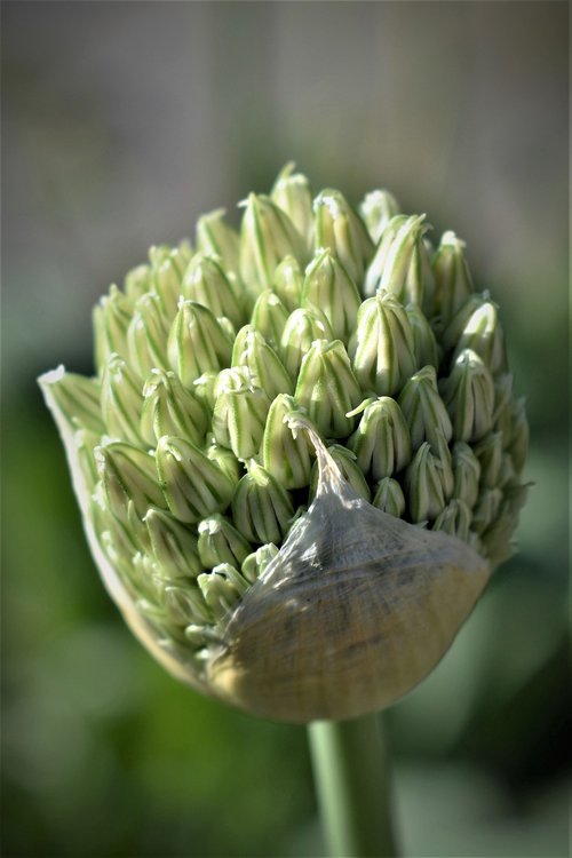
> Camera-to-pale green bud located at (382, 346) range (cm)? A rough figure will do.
13
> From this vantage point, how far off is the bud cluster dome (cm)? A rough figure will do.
13
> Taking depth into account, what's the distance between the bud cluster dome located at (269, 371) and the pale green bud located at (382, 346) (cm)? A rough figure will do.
1
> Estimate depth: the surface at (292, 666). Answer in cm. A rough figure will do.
13
